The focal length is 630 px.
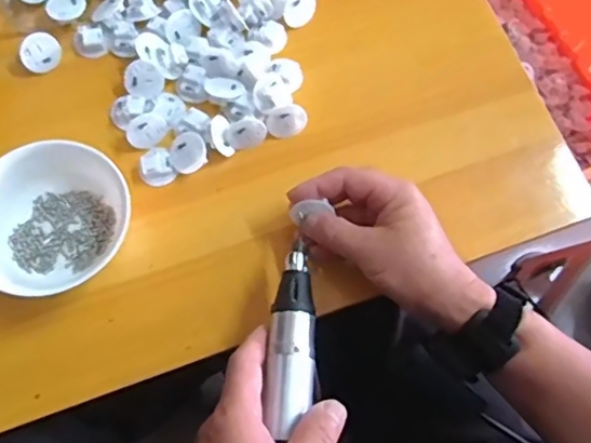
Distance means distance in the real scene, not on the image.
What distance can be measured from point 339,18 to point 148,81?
0.610 ft

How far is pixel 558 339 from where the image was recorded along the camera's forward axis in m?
0.411

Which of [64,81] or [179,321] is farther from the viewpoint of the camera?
[64,81]

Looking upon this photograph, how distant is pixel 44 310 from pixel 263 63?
258 millimetres

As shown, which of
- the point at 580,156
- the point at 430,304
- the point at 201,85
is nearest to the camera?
the point at 430,304

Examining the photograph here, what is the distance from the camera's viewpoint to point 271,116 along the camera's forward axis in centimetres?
50.6

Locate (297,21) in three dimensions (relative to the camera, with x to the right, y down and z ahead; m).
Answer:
(0.002, -0.173, 0.542)

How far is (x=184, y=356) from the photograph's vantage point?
0.461 metres

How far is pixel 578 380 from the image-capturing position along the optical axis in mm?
397

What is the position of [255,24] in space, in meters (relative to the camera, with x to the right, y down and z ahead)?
(-0.034, -0.170, 0.540)

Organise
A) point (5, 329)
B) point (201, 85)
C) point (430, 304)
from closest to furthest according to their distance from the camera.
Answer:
point (430, 304)
point (5, 329)
point (201, 85)

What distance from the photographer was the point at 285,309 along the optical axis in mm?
421

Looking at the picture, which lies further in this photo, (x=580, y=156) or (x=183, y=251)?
(x=580, y=156)

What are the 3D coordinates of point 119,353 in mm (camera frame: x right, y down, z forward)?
(-126, 95, 456)

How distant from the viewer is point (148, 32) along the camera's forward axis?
522 millimetres

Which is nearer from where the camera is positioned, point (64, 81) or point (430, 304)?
point (430, 304)

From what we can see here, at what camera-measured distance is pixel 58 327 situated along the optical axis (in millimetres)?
467

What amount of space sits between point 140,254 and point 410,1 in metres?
0.331

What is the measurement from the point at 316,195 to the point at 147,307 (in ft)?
0.492

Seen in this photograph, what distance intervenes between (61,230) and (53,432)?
0.152m

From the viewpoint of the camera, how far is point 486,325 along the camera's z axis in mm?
409

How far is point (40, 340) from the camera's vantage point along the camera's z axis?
46.6cm

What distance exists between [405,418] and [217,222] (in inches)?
9.29
